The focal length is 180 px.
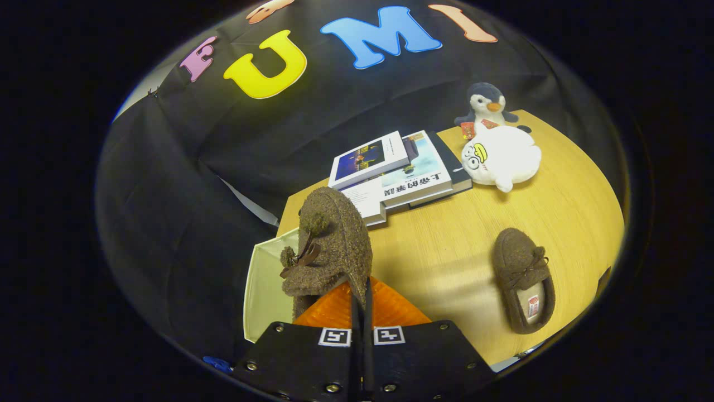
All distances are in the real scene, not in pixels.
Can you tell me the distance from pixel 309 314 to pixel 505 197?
0.429 meters

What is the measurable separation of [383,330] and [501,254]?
0.264m

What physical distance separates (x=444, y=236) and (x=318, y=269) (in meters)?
0.297

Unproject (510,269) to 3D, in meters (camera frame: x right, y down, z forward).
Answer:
(0.223, 0.106, 0.193)

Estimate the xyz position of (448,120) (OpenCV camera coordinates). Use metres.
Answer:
(0.347, -0.403, 0.596)

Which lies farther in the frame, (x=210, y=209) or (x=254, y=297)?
(x=210, y=209)

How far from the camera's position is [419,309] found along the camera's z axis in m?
0.280

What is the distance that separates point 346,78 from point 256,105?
1.257 feet

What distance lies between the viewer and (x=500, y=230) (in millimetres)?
286

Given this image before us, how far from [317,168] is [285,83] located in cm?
46.5

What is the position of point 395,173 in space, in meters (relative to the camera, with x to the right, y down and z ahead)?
(0.081, -0.098, 0.441)

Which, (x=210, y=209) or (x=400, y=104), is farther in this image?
(x=210, y=209)

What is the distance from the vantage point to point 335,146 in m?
0.723

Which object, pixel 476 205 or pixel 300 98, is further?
pixel 300 98

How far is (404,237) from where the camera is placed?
39.6 centimetres

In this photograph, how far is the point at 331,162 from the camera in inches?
30.81

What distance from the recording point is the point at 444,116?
1.920ft

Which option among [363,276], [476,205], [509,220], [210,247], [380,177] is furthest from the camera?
[210,247]

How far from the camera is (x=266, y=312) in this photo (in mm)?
297

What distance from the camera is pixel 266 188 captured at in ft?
2.948

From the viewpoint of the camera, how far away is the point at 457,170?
386mm

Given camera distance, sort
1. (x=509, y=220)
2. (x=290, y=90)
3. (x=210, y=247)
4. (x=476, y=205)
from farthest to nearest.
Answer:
(x=210, y=247) > (x=290, y=90) > (x=476, y=205) > (x=509, y=220)

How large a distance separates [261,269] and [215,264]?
1.843 ft
